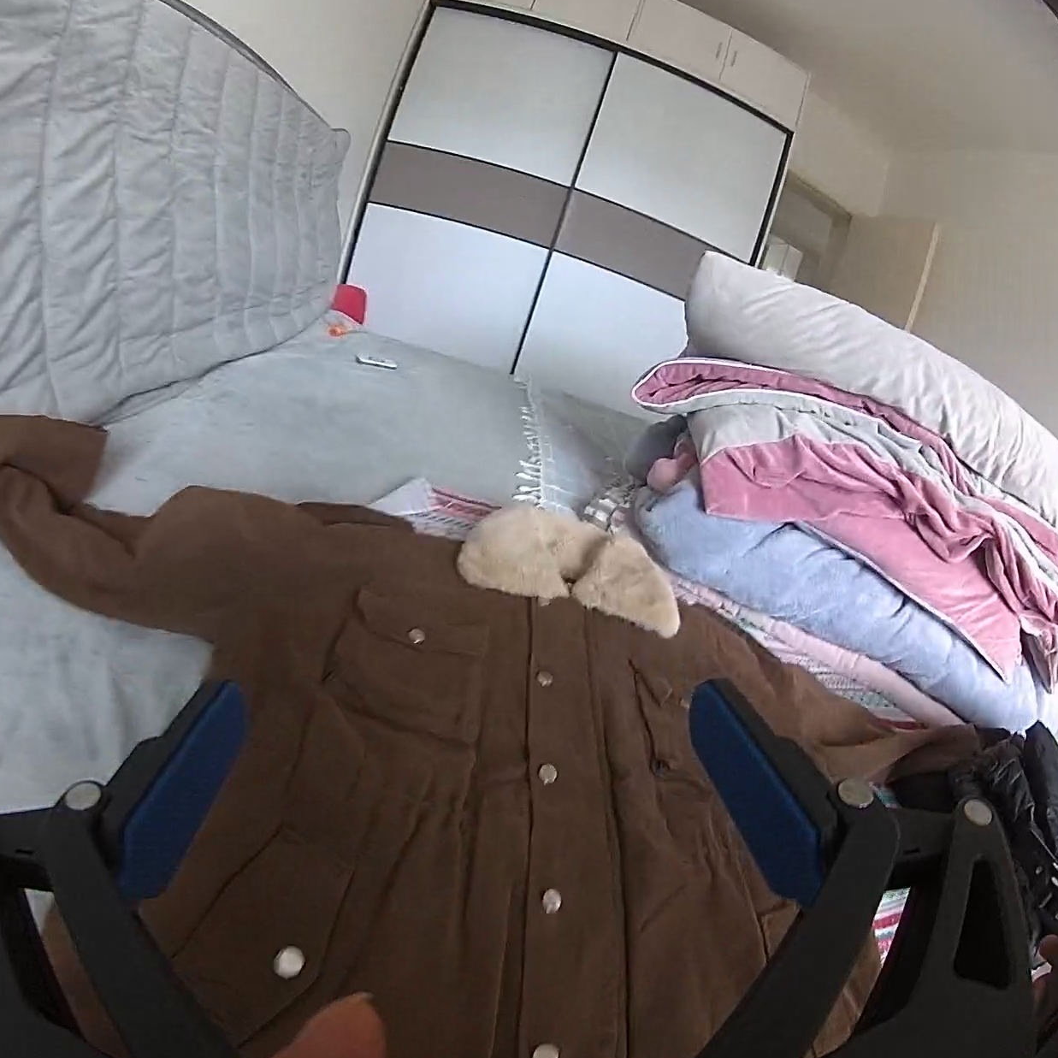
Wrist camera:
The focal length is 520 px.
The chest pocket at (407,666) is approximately 4.9 in in width.
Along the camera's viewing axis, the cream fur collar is 22.8 in out.
